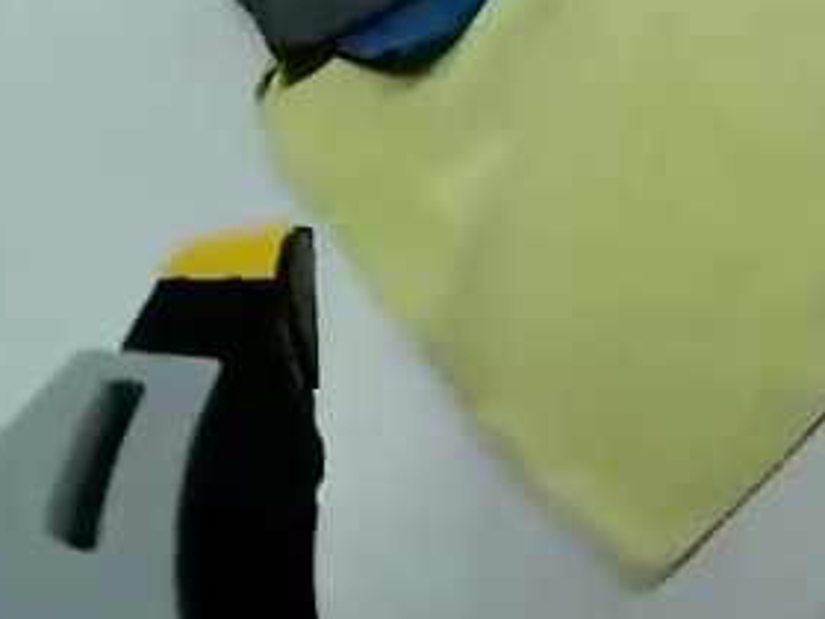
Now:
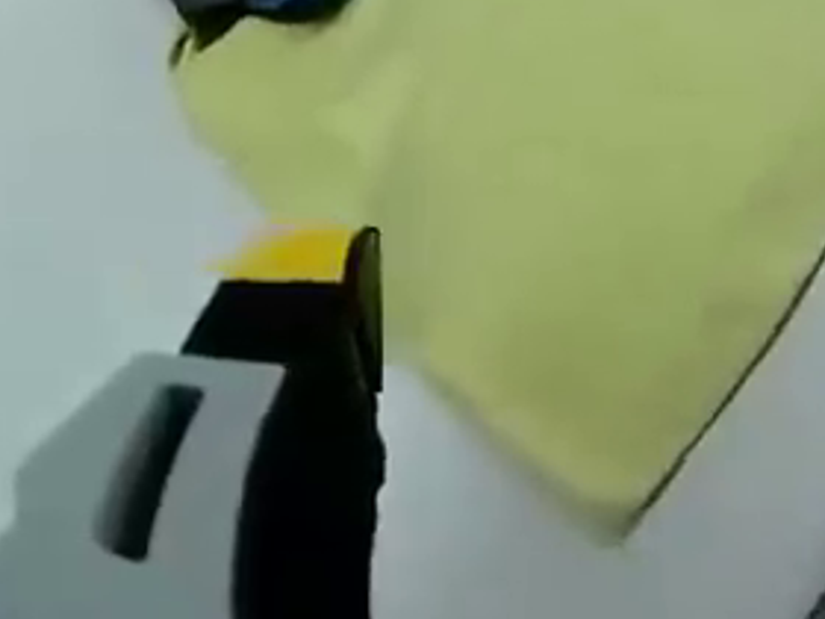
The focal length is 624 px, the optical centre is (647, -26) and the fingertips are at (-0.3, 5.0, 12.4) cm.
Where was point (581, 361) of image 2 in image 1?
[636, 432]
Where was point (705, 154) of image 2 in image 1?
[773, 252]
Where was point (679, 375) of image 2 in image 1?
[725, 453]
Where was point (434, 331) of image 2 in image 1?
[495, 392]
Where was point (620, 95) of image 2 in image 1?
[698, 186]
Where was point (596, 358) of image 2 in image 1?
[650, 431]
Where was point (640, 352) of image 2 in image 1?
[692, 429]
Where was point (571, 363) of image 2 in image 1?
[626, 434]
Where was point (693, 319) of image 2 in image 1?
[747, 403]
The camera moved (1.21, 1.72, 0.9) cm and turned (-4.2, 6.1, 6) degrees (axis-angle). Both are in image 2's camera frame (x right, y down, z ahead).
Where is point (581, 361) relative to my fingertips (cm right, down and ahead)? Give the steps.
In image 1: (636, 432)
Lens distortion: too large to triangulate
Depth by eye ≈ 14.3 cm
Right of the camera ≈ -1.8 cm
Down from the camera ≈ 10.3 cm
From the fingertips = (right, down, depth) − fingertips = (-1.8, 10.3, 14.3) − (-0.3, 5.0, 12.4) = (-1.5, 5.3, 1.9) cm
Between the fingers? no
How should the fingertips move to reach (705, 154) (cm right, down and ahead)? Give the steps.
In image 1: (773, 252)
Lens distortion: too large to triangulate
Depth by eye ≈ 19.2 cm
Right of the camera ≈ 1.8 cm
Down from the camera ≈ 5.7 cm
From the fingertips = (right, down, depth) − fingertips = (1.8, 5.7, 19.2) − (-0.3, 5.0, 12.4) = (2.1, 0.7, 6.8) cm
Between the fingers? no
